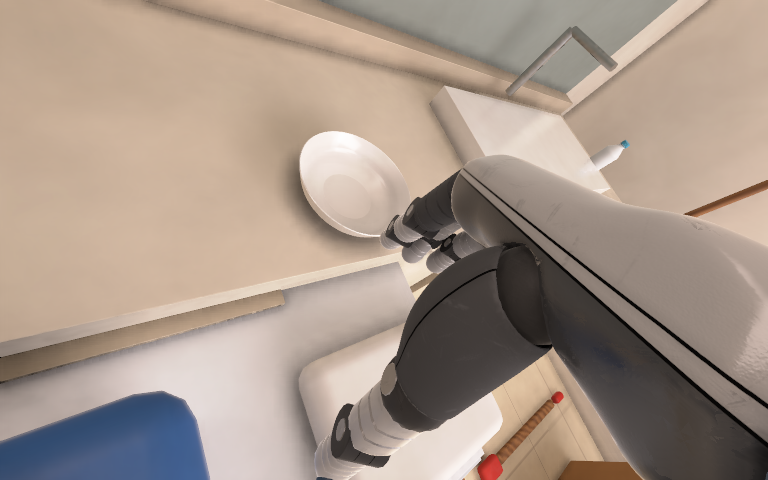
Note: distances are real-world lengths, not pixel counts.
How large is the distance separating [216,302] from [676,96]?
7.261ft

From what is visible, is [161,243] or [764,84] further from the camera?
[764,84]

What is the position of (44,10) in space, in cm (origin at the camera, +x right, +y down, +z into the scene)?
(-48.4, -32.7, 46.8)

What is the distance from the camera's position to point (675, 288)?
0.066 meters

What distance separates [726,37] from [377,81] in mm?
1755

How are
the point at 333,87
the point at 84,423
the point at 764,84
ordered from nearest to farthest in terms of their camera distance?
the point at 84,423 < the point at 333,87 < the point at 764,84

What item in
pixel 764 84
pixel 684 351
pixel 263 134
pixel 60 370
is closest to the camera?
pixel 684 351

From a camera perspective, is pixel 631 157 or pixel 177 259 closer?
pixel 177 259

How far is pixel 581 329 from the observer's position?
7.7cm

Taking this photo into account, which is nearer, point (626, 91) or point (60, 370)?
point (60, 370)

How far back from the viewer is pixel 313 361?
528 millimetres

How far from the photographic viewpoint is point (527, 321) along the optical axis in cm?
9.4

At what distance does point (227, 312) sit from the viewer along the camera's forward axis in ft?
1.724

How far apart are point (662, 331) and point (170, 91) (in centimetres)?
65.0

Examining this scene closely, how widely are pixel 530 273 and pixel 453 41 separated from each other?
3.810 feet

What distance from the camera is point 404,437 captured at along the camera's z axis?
0.140 m

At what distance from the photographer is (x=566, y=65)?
1.444 meters

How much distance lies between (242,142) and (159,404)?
0.456 meters

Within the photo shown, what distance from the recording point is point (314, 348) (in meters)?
0.584

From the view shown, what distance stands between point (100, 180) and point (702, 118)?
2.275 meters

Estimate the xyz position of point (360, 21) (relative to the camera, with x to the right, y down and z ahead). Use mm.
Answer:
(-59, -550, 824)

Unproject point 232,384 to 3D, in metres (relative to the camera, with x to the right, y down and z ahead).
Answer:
(-0.228, 0.217, 0.493)

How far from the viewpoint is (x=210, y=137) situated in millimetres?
518
